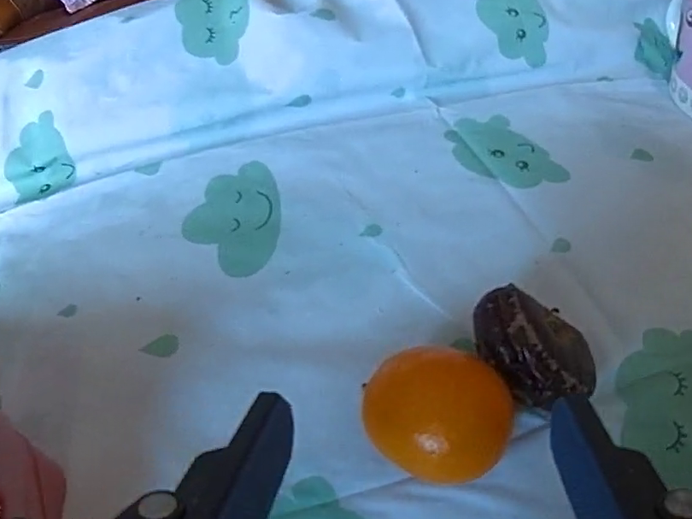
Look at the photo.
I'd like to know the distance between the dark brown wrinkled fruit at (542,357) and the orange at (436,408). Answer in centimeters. ~3.1cm
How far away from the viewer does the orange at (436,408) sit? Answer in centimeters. Close to 12.2cm.
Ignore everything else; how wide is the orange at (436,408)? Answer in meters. Just about 0.039m.
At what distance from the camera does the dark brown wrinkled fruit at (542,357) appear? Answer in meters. Looks like 0.132m.
